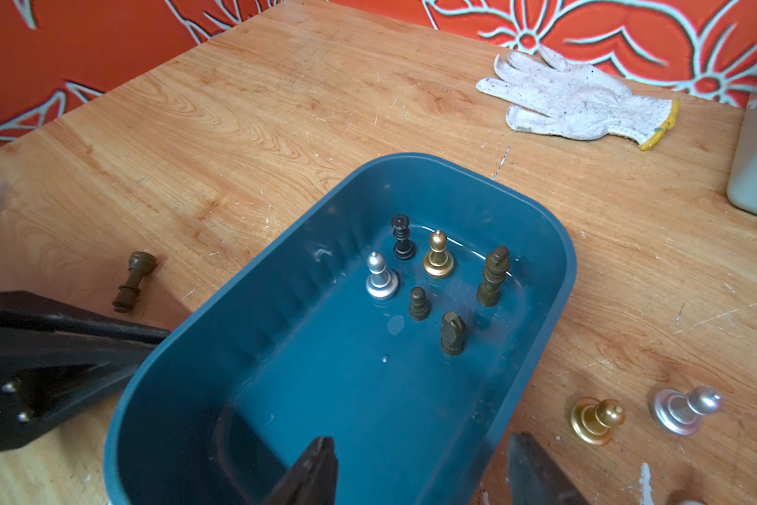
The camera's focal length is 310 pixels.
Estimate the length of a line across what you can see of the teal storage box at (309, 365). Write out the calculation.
True span ≈ 17.2 cm
Opposite edges: (196, 311), (493, 454)
Span in pixels = sqrt((493 - 196)^2 + (454 - 311)^2) = 330 px
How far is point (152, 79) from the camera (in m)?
0.471
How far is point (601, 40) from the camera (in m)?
0.416
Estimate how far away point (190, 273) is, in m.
0.276
